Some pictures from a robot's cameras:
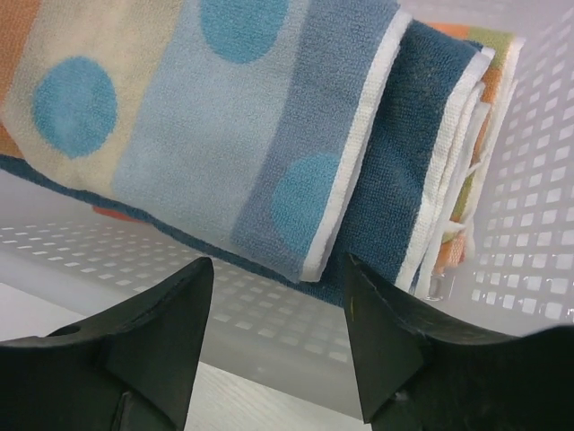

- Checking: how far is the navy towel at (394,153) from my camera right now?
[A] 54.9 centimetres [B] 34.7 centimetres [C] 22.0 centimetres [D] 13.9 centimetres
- D
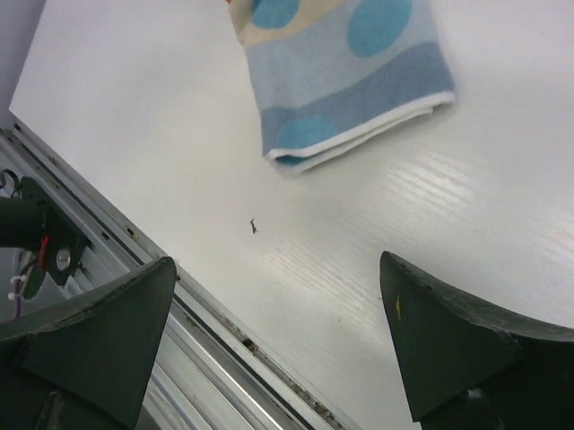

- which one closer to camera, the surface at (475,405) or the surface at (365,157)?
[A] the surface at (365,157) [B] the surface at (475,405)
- B
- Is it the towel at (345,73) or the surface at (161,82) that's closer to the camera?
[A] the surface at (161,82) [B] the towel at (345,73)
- B
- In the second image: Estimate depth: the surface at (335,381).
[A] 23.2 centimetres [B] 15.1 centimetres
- A
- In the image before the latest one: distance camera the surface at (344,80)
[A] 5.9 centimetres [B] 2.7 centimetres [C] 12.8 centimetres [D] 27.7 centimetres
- C
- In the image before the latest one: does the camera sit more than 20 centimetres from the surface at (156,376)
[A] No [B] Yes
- A
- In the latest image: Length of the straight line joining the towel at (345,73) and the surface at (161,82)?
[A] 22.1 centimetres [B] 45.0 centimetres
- A
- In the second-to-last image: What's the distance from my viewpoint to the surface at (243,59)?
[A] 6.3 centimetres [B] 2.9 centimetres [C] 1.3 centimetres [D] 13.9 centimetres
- D
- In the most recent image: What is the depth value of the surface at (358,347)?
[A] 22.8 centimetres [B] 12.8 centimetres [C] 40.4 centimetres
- A
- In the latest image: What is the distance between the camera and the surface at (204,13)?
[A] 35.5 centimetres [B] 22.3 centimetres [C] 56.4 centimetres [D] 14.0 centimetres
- A
